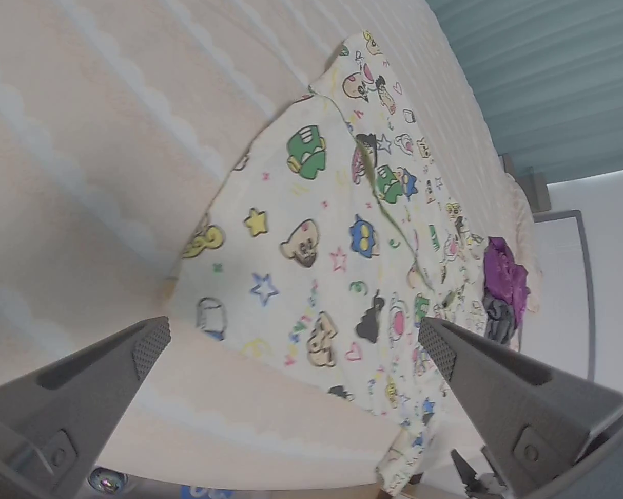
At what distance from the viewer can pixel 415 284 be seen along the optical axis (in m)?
0.371

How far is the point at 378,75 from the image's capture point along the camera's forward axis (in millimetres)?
340

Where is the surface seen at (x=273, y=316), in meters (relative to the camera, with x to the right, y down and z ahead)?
(-0.028, 0.052, 0.205)

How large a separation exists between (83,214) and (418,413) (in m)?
0.472

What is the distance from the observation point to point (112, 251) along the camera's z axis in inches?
5.14

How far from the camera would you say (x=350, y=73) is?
0.290 metres

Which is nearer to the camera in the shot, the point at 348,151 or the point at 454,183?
the point at 348,151

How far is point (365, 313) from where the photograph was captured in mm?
287

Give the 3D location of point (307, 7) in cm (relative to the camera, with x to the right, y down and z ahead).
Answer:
(0.0, -30.7, 25.3)

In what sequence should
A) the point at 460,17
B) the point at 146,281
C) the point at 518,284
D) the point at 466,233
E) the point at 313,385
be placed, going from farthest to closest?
the point at 460,17 → the point at 518,284 → the point at 466,233 → the point at 313,385 → the point at 146,281

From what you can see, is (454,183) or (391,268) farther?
(454,183)

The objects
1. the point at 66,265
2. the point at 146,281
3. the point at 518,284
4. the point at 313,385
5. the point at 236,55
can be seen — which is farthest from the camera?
the point at 518,284

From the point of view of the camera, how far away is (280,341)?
0.209 m

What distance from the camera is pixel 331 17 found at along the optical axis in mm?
285

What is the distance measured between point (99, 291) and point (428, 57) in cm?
82.7

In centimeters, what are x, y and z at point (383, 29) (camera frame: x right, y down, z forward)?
(14.9, -41.6, 39.4)

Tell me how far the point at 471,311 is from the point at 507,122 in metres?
1.574

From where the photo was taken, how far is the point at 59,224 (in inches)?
4.29

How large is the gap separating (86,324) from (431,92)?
2.318 ft

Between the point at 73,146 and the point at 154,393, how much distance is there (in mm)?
157

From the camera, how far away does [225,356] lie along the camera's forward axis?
0.178 meters

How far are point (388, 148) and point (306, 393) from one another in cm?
30.7

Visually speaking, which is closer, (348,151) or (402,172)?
(348,151)
